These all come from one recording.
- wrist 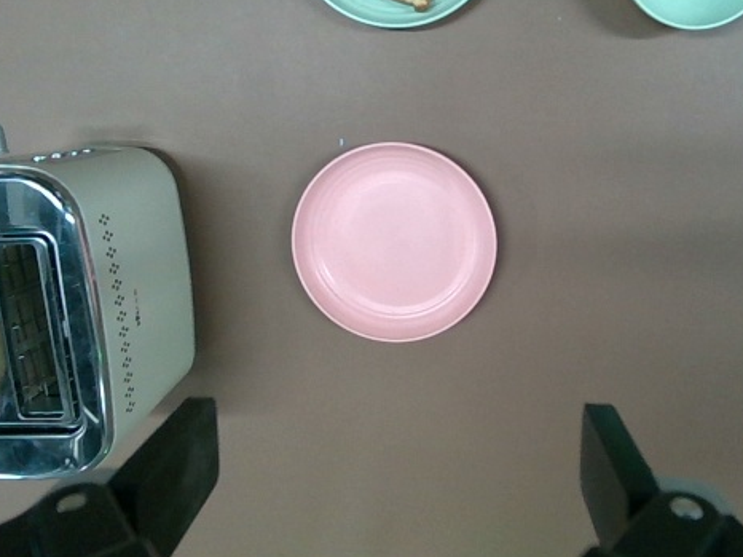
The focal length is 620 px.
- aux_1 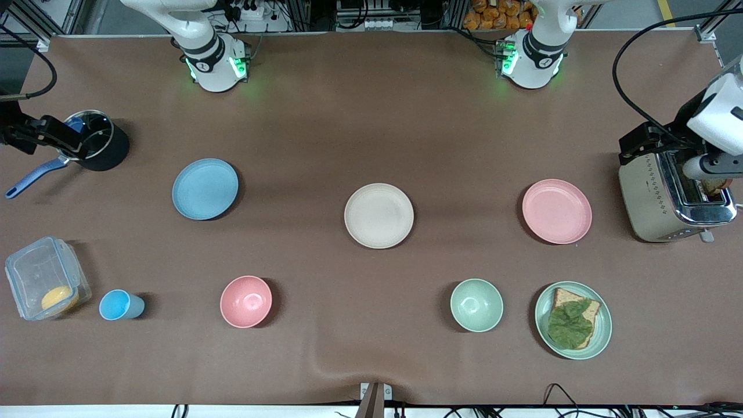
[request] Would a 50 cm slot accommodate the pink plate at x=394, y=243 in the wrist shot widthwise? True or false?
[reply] True
